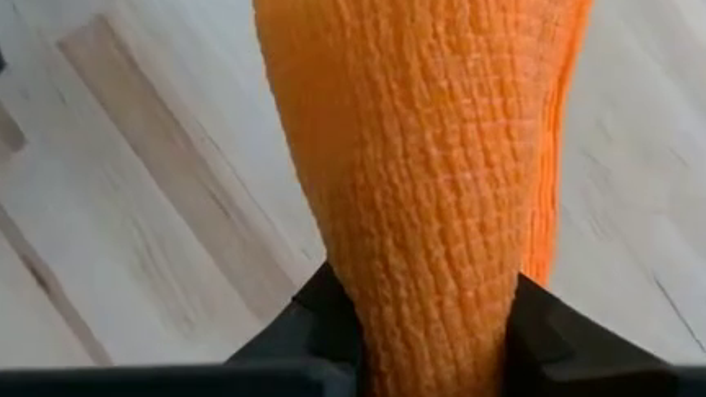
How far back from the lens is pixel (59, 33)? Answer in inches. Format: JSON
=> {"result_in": 11.2}
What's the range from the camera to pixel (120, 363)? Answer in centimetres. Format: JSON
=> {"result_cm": 29.9}
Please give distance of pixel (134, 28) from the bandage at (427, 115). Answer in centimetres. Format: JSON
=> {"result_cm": 26.6}
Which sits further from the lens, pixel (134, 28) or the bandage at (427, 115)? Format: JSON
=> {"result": "pixel (134, 28)"}
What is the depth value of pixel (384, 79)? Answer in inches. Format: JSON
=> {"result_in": 2.6}
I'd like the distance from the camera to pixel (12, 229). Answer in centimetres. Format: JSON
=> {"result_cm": 29.3}
